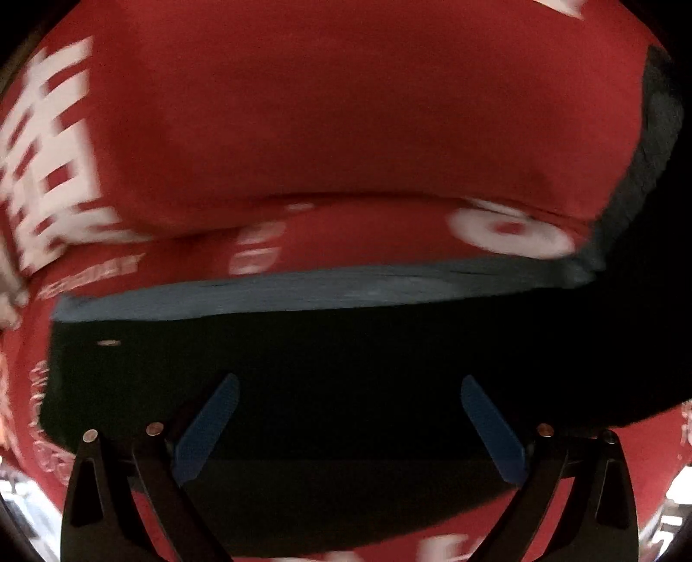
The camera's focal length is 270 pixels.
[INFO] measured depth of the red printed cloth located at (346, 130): 6 in
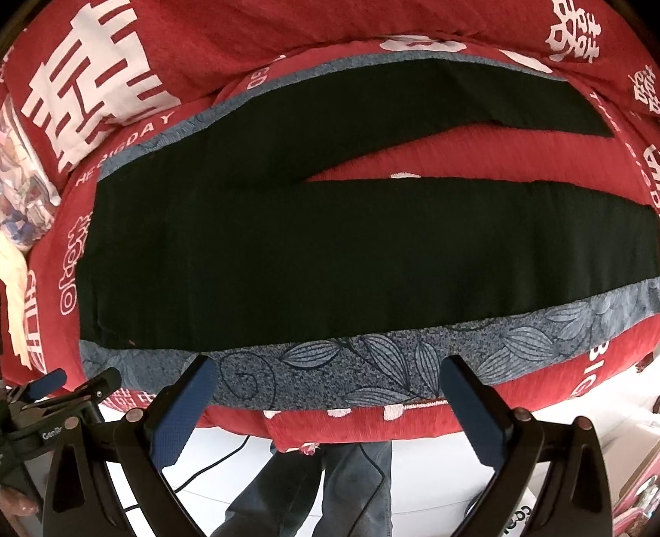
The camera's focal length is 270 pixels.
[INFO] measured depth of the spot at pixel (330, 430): 8 in
